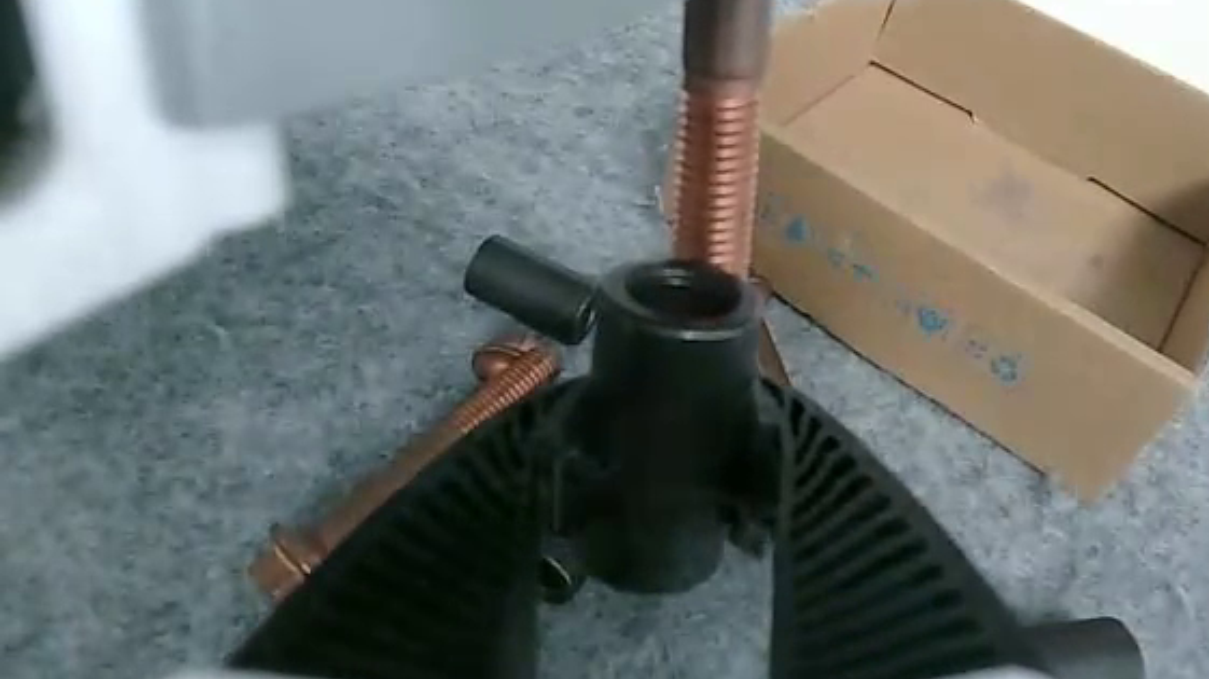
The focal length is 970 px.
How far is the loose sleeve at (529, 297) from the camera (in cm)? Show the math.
Actual size: about 1.8 cm
Edges: (518, 321), (547, 259)
Size in pixels = sqrt((547 - 518)^2 + (321 - 259)^2) = 68 px
Depth = focal length * actual size / size in pixels = 970 * 1.8 / 68 = 25.7 cm
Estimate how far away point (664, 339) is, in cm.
10.3
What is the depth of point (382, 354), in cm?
24.4
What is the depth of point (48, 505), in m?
0.198
